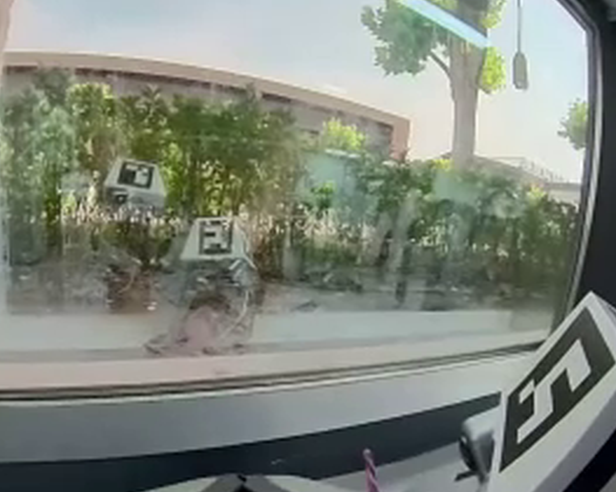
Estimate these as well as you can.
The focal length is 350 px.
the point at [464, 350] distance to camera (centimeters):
46.2
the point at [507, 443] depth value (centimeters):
11.2
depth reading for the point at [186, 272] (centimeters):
27.6
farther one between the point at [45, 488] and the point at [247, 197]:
point at [247, 197]
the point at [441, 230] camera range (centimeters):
41.0
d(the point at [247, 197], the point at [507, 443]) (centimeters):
24.6
